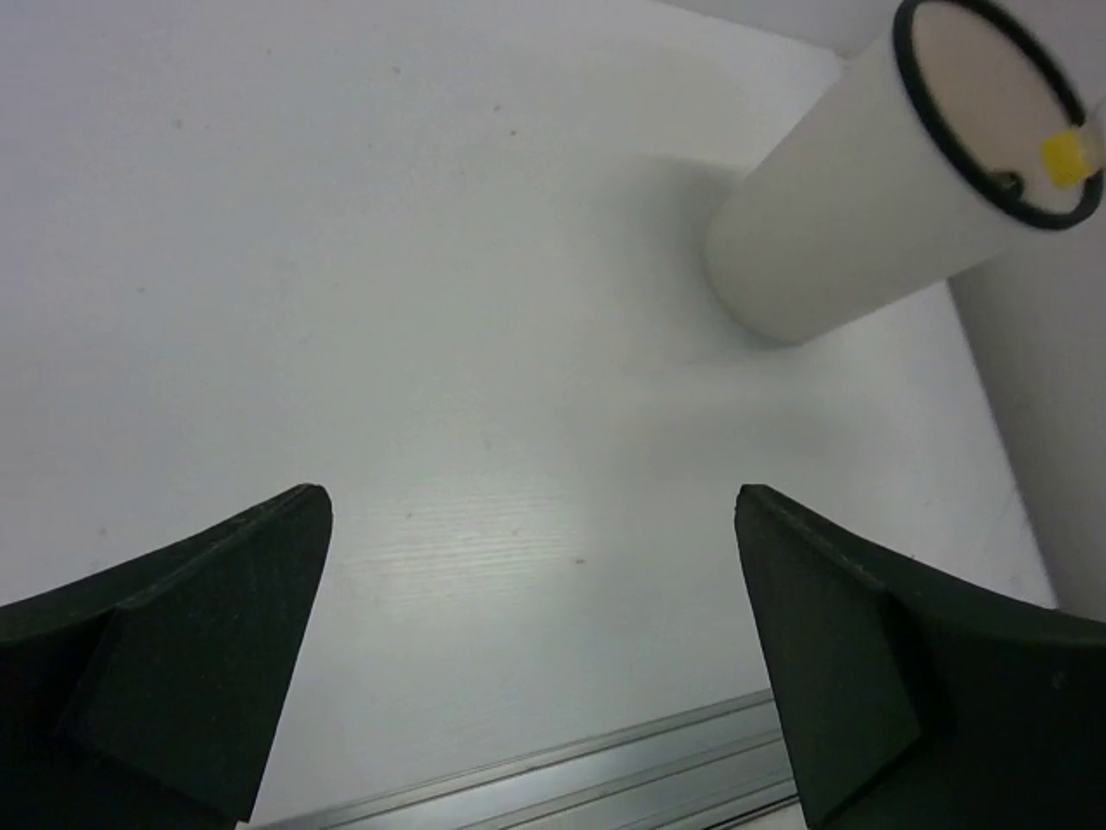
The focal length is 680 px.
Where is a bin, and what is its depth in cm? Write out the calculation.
Position in the image: (847, 225)
Edges: (810, 110), (980, 262)
Apparent span = sqrt((980 - 810)**2 + (262 - 110)**2) = 228 px
True span ~ 16.3 cm
Depth = focal length * true span / apparent span = 680 * 16.3 / 228 = 48.6 cm
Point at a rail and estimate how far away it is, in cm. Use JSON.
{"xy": [605, 770], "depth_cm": 45.2}
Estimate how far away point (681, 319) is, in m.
0.60
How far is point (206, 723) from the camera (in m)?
0.10
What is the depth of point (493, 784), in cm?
42.0
